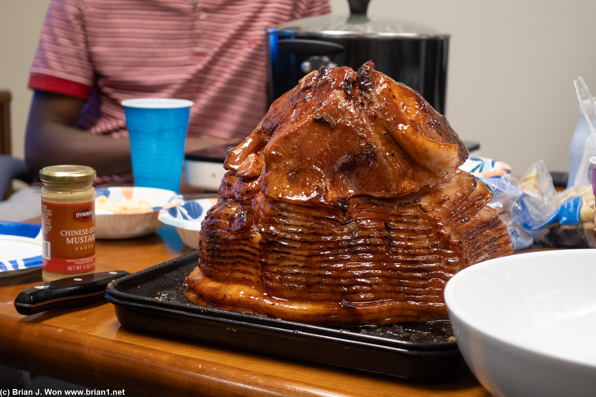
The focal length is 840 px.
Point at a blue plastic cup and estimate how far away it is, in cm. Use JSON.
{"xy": [157, 140], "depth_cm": 115.7}
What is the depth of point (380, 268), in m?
0.711
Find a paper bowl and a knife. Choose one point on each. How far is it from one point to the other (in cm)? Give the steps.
Paper bowl: pixel (131, 216), depth ≈ 95.9 cm
Knife: pixel (65, 293), depth ≈ 75.2 cm
Offset in the image plane ≈ 6.6 cm
Depth offset = 95.9 − 75.2 = 20.7 cm
Distance = √(offset in the image plane² + depth offset²) = √(6.6² + 20.7²) = 21.7 cm
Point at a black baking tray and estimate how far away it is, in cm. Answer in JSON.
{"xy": [270, 334], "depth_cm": 66.7}
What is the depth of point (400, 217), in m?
0.717
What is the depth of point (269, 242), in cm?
71.7
